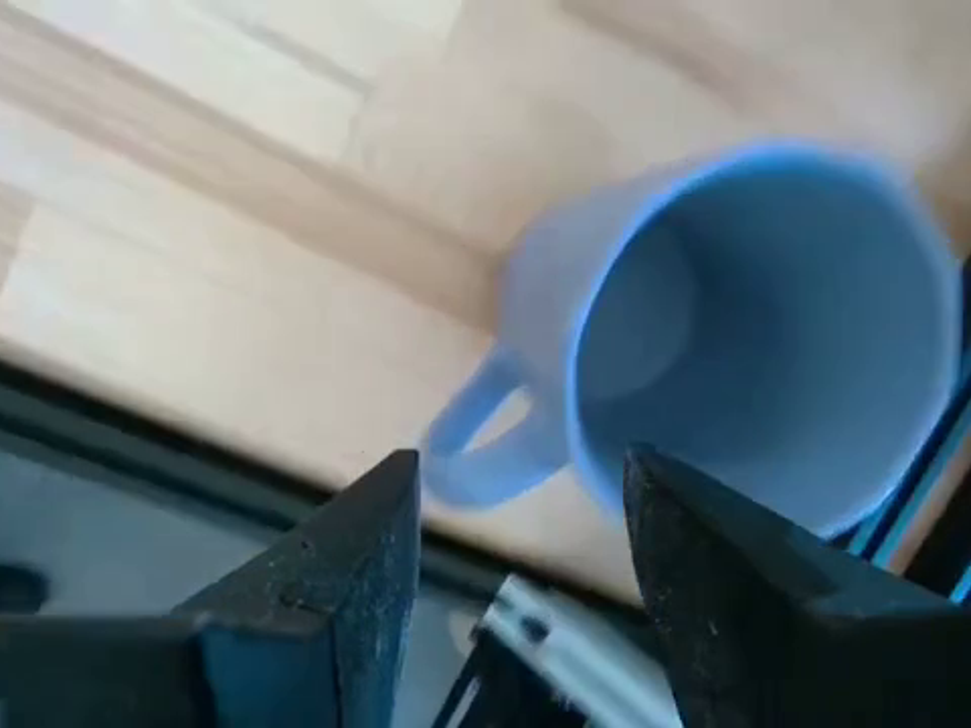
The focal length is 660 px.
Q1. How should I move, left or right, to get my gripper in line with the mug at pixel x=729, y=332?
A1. right

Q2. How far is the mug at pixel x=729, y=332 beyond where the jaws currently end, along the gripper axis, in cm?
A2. 10.1 cm

